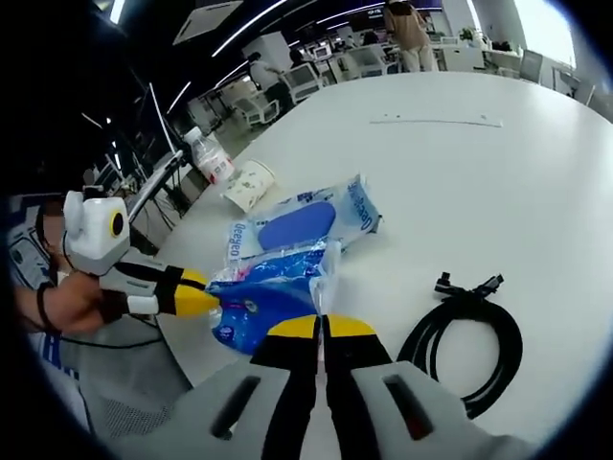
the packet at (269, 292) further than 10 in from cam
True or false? false
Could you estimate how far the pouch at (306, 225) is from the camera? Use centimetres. The pouch at (306, 225) sits about 24.7 cm away.
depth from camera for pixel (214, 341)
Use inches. Looks like 7.7 in.
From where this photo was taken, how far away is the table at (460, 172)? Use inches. About 8.3 in.
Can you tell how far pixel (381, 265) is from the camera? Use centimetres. Roughly 18.5 cm from the viewpoint.
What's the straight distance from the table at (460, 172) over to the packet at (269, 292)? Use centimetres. approx 26.5 cm
